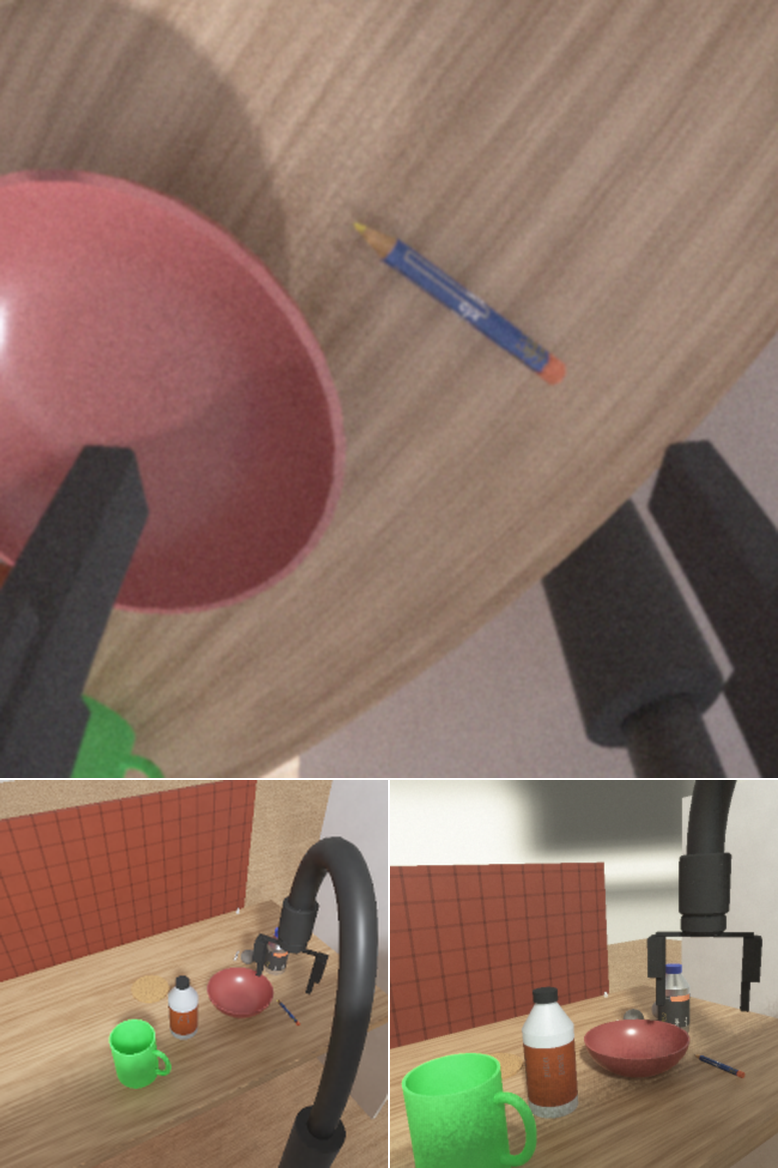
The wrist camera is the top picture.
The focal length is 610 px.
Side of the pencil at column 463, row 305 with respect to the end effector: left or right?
right

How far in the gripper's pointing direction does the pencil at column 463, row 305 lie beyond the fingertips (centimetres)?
8.4

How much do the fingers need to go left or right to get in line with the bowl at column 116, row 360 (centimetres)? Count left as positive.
+9.5

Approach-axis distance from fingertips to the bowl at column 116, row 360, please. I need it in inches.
3.5

